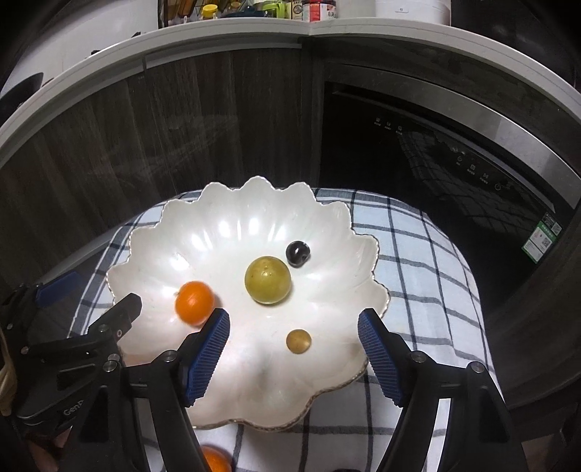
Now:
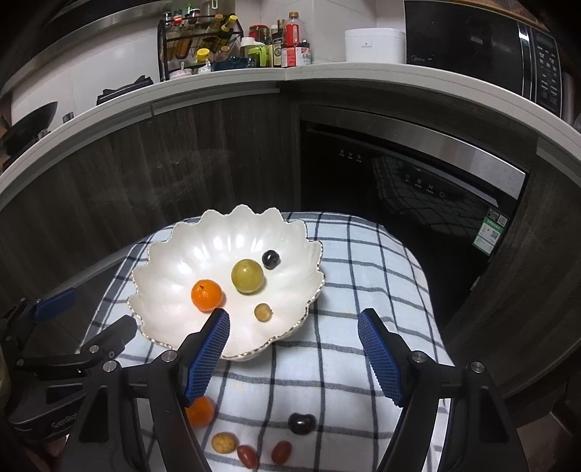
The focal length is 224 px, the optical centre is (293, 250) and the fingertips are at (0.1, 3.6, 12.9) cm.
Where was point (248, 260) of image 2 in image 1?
[270, 258]
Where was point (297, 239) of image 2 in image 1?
[337, 228]
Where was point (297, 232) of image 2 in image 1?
[338, 219]
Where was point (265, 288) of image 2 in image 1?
[292, 296]
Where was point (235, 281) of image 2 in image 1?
[250, 288]
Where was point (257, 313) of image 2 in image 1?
[290, 342]
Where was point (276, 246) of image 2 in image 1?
[304, 234]
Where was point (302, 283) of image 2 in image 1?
[346, 293]
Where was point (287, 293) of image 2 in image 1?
[322, 305]
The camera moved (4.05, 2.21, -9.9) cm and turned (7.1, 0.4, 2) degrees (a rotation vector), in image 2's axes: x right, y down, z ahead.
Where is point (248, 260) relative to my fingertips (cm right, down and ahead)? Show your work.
Match in image 1: (270, 258)
Lens distortion: small
Without the rotation = (270, 258) rotated by (-7.1, -0.4, -2) degrees = (269, 287)
Disparity in y = 287 - 260 = 27 px
Pixels from centre = 287 - 250 = 37 px
Depth = (focal length * move down - pixels from centre * move ahead) / disparity = (224 * 2.21 - 37 * (-9.9)) / 27 = (495.04 - (-366.3)) / 27 = 861.34 / 27 = 31.9 cm
Right of the camera = (x - centre x) * depth / focal length = (248 - 293) * 31.9 / 224 = -6.4 cm
Down from the camera = (y - centre y) * depth / focal length = (260 - 250) * 31.9 / 224 = 1.4 cm
Offset = (right, down, depth) - fingertips = (-6.4, 1.4, 31.9) - (0.1, 3.6, 12.9) = (-6.5, -2.2, 19.0) cm
If I closed now, would that point be between the fingertips? no
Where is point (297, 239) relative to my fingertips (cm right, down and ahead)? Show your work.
Match in image 1: (337, 228)
Lens distortion: small
Without the rotation = (337, 228) rotated by (-7.1, -0.4, -2) degrees = (335, 254)
Disparity in x = 335 - 297 = 38 px
Pixels from centre = 335 - 293 = 42 px
Depth = (focal length * move right - pixels from centre * move ahead) / disparity = (224 * 4.05 - 42 * (-9.9)) / 38 = (907.2 - (-415.8)) / 38 = 1323 / 38 = 34.8 cm
Right of the camera = (x - centre x) * depth / focal length = (297 - 293) * 34.8 / 224 = 0.6 cm
Down from the camera = (y - centre y) * depth / focal length = (239 - 250) * 34.8 / 224 = -1.7 cm
Offset = (right, down, depth) - fingertips = (0.6, -1.7, 34.8) - (0.1, 3.6, 12.9) = (0.5, -5.3, 21.9) cm
If I closed now, would that point be between the fingertips? no
